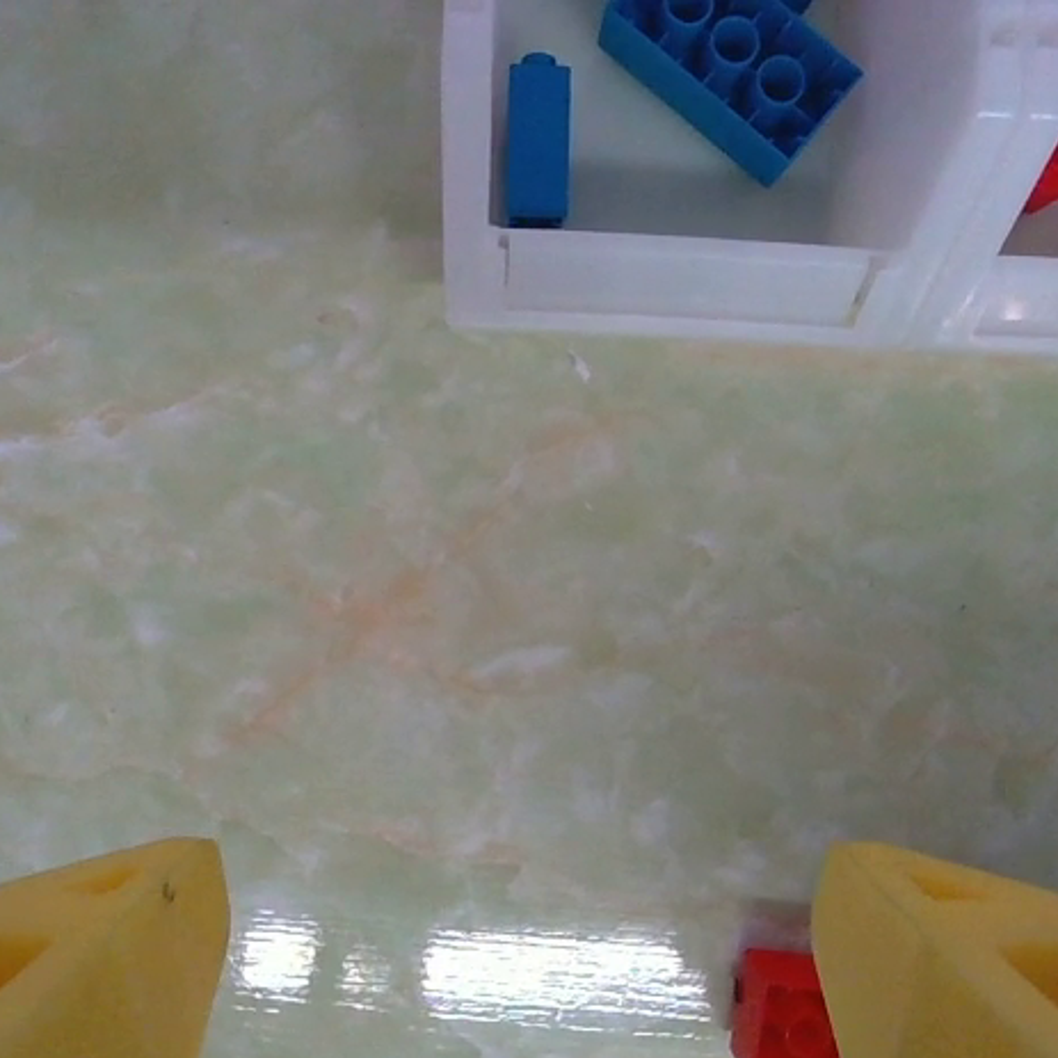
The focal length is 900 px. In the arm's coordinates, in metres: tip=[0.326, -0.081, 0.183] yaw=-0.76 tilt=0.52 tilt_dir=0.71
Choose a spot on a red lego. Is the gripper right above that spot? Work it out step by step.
Red lego: at (787, 1052)
Spot straight below the gripper: (489, 653)
Error right in the image ≈ 0.085 m
Error up in the image ≈ -0.110 m
Image right, in the arm's axes = (cos(yaw), sin(yaw)) = (cos(-0.76), sin(-0.76)) = (0.725, -0.689)
Image up, in the arm's axes = (-sin(yaw), cos(yaw)) = (0.689, 0.725)
Move = error right × image right + error up × image up = 0.085 × (0.725, -0.689) + (-0.110) × (0.689, 0.725) = (-0.014, -0.138) m
New position = tip + move = (0.326, -0.081) + (-0.014, -0.138) = (0.312, -0.219) m
Distance to move = √((-0.014)² + (-0.138)²) = 0.139 m
Lined up (within 0.02 m)? 0.139 ≥ 0.02, so no
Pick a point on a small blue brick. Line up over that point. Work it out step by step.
Small blue brick: at (538, 108)
Spot straight below the gripper: (489, 653)
Error right in the image ≈ 0.010 m
Error up in the image ≈ 0.142 m
Image right, in the arm's axes = (cos(yaw), sin(yaw)) = (cos(-0.76), sin(-0.76)) = (0.725, -0.689)
Image up, in the arm's axes = (-sin(yaw), cos(yaw)) = (0.689, 0.725)
Move = error right × image right + error up × image up = 0.010 × (0.725, -0.689) + 0.142 × (0.689, 0.725) = (0.105, 0.096) m
New position = tip + move = (0.326, -0.081) + (0.105, 0.096) = (0.431, 0.015) m
Distance to move = √(0.105² + 0.096²) = 0.142 m
Lined up already (within 0.02 m)? 0.142 ≥ 0.02, so no
